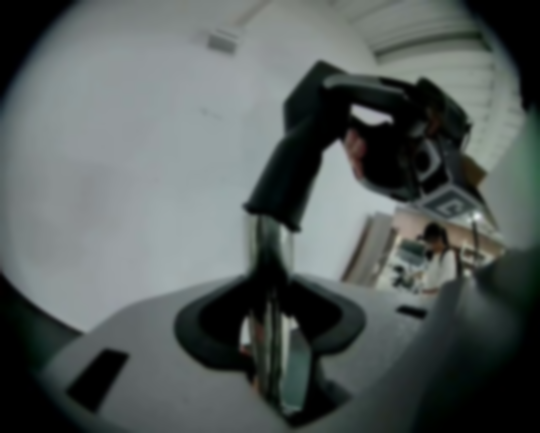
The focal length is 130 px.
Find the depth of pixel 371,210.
roughly 800 mm
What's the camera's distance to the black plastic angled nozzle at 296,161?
roughly 74 mm
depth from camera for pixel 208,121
roughly 252 mm
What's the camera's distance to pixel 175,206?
roughly 269 mm
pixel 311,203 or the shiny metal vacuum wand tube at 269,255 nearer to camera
the shiny metal vacuum wand tube at 269,255
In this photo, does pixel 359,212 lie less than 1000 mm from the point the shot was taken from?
yes
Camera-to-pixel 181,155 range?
roughly 247 mm
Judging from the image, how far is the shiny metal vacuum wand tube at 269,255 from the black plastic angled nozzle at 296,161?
roughly 65 mm
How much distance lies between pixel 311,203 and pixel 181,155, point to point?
roughly 438 mm
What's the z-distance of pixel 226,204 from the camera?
roughly 330 mm
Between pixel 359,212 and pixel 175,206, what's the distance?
roughly 901 mm
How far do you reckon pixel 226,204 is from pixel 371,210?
roughly 990 mm
